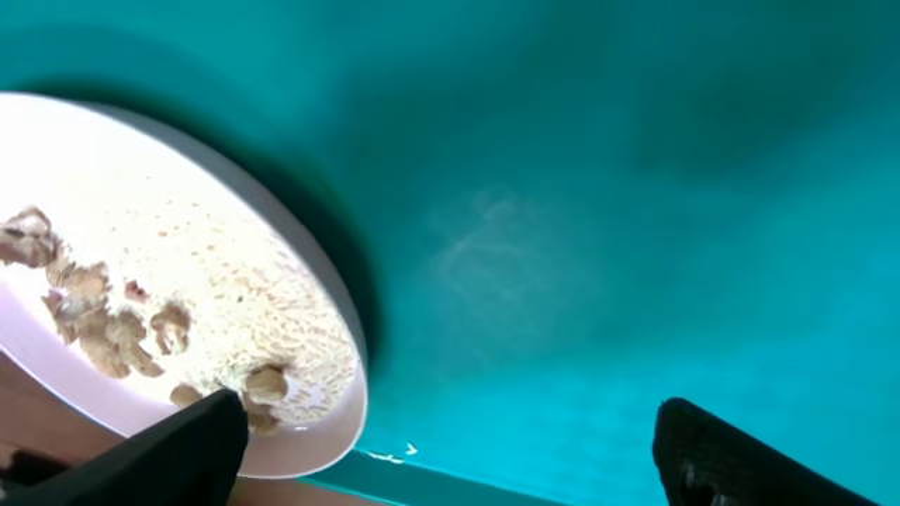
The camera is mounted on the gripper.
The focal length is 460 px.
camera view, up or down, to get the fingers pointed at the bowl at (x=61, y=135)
up
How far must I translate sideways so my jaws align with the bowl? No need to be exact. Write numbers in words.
thirteen centimetres left
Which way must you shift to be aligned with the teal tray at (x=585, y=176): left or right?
right
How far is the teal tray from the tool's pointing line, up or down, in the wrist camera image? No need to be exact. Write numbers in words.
four centimetres up
